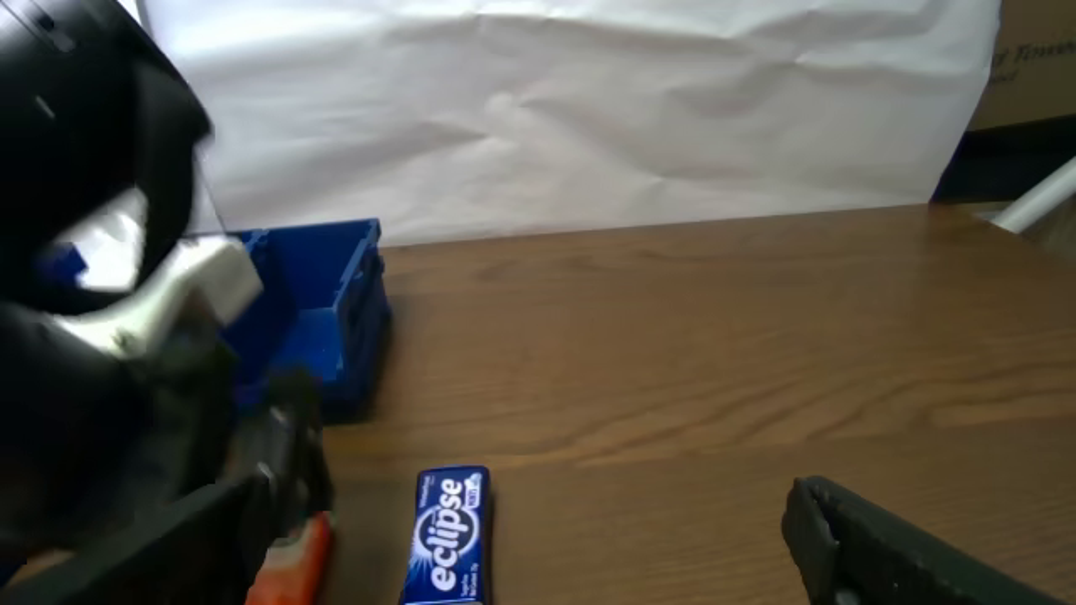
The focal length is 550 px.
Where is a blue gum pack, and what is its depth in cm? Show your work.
Pixel: (449, 536)
Opposite edges: (412, 534), (489, 536)
Span in pixels = √((489 − 412)² + (536 − 534)²) = 77 px
Actual span ≈ 3.6 cm
Depth = focal length × actual span ÷ span in pixels = 550 × 3.6 ÷ 77 = 25.7 cm
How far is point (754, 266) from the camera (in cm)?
53.6
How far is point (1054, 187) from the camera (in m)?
0.585
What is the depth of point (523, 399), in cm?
38.1
